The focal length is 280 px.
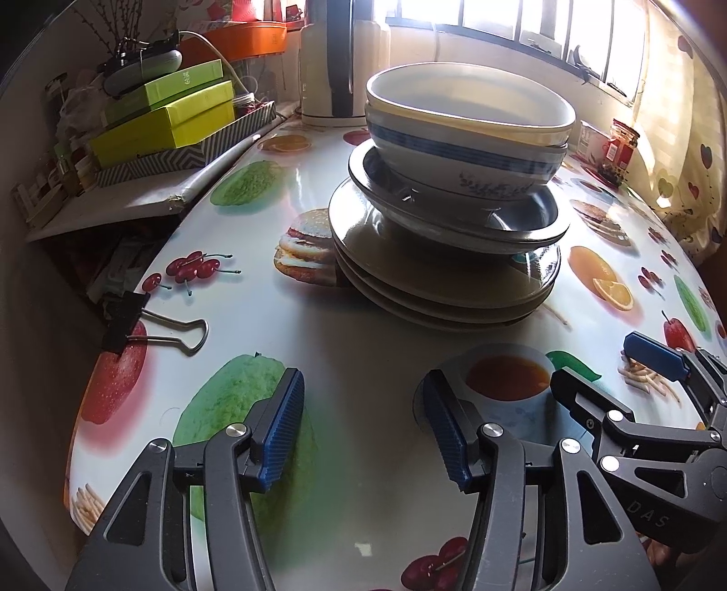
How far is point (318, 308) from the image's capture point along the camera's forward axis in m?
0.152

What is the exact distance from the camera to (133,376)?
0.395ft

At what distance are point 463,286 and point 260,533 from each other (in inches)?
5.57

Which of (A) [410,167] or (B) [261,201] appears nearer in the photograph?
(A) [410,167]

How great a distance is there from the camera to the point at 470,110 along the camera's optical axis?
0.141 m

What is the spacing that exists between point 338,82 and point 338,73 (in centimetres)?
1.4

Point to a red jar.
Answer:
(620, 146)

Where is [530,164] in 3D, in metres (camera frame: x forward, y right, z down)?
(0.086, 0.067, -0.056)

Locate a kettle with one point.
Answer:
[336,64]

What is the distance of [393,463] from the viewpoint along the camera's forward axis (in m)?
0.104

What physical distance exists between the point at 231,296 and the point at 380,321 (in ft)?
0.298

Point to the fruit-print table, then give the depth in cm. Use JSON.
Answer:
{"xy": [373, 364], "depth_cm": 13.2}

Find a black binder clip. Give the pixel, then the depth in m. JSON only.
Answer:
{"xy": [150, 325], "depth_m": 0.143}

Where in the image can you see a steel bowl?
[455,218]

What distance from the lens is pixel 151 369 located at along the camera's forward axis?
0.410ft

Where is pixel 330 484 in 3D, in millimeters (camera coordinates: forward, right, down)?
(98, -13, 74)

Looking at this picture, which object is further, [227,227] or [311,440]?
[227,227]

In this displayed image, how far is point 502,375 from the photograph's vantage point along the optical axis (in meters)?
0.127

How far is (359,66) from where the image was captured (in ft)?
0.917

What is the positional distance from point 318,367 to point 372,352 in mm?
27

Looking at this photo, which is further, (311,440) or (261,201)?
(261,201)

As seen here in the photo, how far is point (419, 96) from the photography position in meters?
0.138
